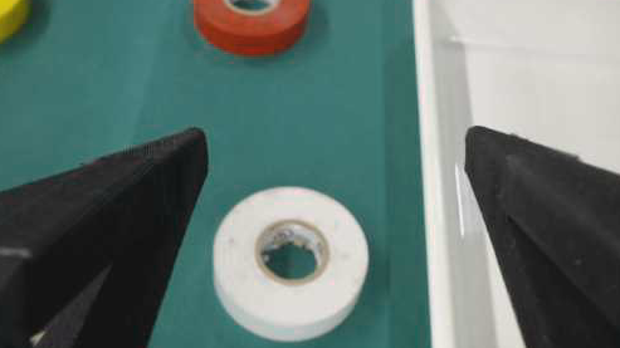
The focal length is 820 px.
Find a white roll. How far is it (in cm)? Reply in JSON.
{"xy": [277, 308], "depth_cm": 38.2}
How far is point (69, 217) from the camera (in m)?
0.099
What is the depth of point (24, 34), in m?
0.486
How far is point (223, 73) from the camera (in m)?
0.489
